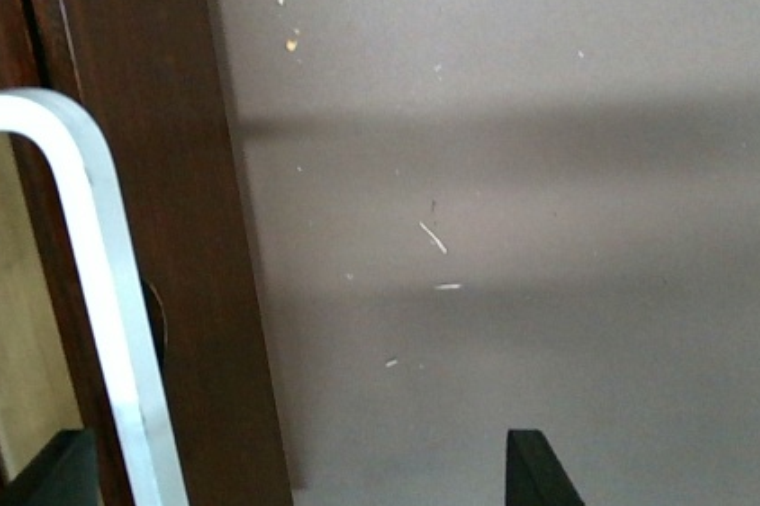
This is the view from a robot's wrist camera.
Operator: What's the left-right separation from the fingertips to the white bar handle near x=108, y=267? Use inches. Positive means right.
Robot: -1.6
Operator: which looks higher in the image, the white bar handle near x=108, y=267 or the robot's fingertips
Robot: the white bar handle near x=108, y=267
